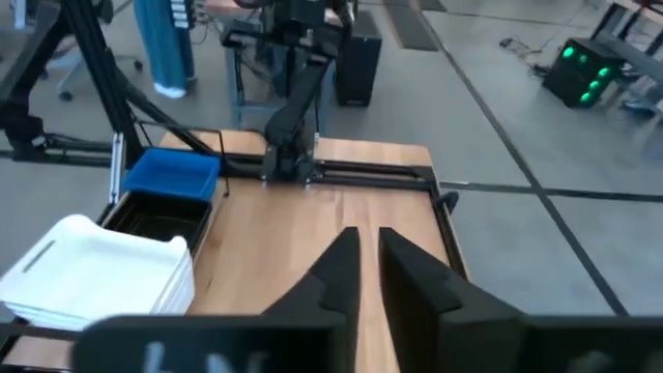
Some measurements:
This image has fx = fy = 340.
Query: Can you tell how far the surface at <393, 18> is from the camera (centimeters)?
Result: 448cm
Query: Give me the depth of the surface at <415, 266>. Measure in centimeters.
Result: 8cm
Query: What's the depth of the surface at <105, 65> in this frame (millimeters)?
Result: 634mm
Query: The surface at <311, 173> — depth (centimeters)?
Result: 83cm
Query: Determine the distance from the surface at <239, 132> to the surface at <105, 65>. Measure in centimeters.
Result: 37cm
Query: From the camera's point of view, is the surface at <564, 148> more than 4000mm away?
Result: no
